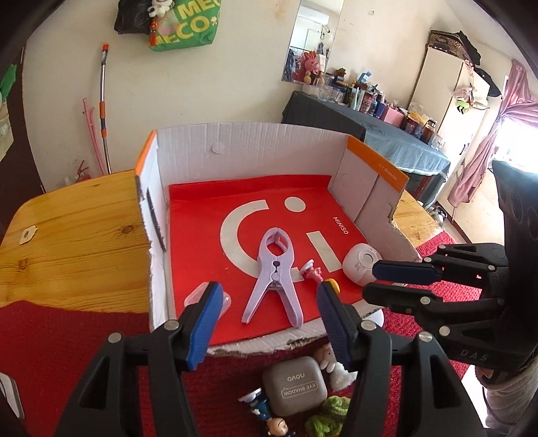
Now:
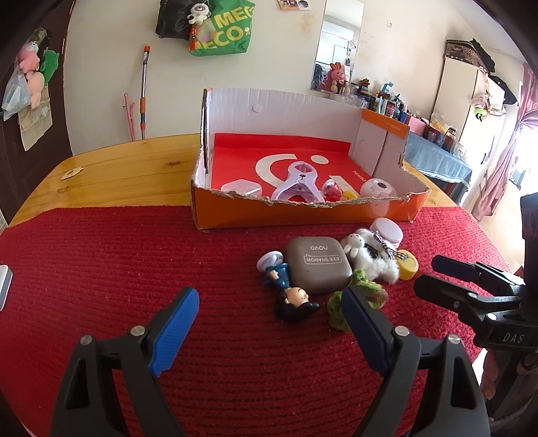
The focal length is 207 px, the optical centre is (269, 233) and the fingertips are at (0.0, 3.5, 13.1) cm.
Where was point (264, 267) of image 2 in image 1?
[245, 401]
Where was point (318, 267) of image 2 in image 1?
[295, 399]
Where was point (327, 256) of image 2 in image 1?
[304, 385]
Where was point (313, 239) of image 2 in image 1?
[290, 364]
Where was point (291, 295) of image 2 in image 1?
[272, 428]
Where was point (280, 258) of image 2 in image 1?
[260, 394]
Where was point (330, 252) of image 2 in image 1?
[307, 379]
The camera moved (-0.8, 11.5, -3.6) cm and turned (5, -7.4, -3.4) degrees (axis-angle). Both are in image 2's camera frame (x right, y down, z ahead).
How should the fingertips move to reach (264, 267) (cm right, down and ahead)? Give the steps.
In image 1: (245, 401)
Lens distortion: too large to triangulate
Estimated depth: about 14.6 cm
Right of the camera = (x - centre x) * depth / focal length = (264 - 269) * 14.6 / 207 = -0.4 cm
Down from the camera = (y - centre y) * depth / focal length = (267 - 233) * 14.6 / 207 = 2.4 cm
From the fingertips = (right, down, depth) - fingertips = (-0.4, 2.4, 14.6) - (0.0, 3.5, 13.1) = (-0.4, -1.1, 1.5) cm
If I closed now, would that point be between the fingertips? no
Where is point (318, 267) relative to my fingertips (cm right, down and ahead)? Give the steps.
In image 1: (295, 399)
Lens distortion: too large to triangulate
Estimated depth: about 14.2 cm
Right of the camera: about 3.5 cm
Down from the camera: about 2.4 cm
From the fingertips = (right, down, depth) - fingertips = (3.5, 2.4, 14.2) - (0.0, 3.5, 13.1) = (3.5, -1.1, 1.1) cm
If I closed now, would that point be between the fingertips? maybe
